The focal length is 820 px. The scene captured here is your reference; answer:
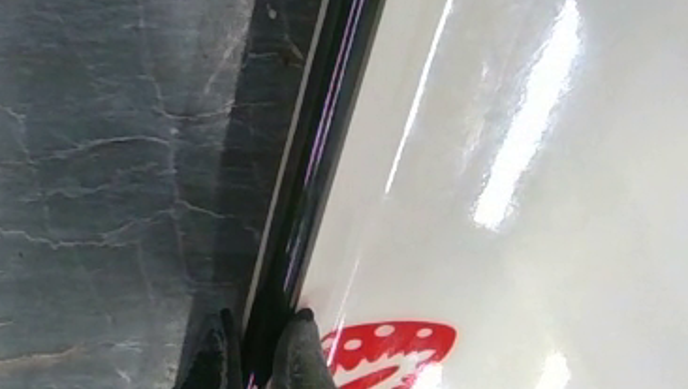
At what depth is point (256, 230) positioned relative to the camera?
0.486 ft

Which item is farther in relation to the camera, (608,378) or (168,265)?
(608,378)

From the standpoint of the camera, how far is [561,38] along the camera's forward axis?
0.472 ft

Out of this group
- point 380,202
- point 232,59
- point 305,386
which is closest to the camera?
point 305,386

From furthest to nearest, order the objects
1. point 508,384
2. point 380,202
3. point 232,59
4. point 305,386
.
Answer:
point 508,384, point 380,202, point 232,59, point 305,386

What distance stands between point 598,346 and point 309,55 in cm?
10.0

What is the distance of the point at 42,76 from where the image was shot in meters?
0.121

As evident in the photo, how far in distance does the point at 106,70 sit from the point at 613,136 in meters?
0.093

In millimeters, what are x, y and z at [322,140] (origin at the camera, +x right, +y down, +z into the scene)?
(-4, -9, 141)

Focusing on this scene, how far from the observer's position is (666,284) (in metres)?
0.182

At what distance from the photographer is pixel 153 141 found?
0.133 metres

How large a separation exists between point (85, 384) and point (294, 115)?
68 millimetres

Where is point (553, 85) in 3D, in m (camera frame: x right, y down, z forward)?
(0.036, -0.019, 0.148)

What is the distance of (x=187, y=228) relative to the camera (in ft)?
0.470

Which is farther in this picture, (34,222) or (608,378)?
(608,378)

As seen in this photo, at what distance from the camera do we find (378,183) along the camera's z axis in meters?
0.148

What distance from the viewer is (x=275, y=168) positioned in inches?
5.61

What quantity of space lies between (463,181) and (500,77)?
20 millimetres

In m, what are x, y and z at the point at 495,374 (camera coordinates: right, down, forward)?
(0.033, 0.040, 0.181)

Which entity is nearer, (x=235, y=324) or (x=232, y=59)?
(x=232, y=59)

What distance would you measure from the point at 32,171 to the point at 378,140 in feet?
0.193

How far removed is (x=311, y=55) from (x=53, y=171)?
46 millimetres

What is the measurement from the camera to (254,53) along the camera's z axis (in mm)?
130
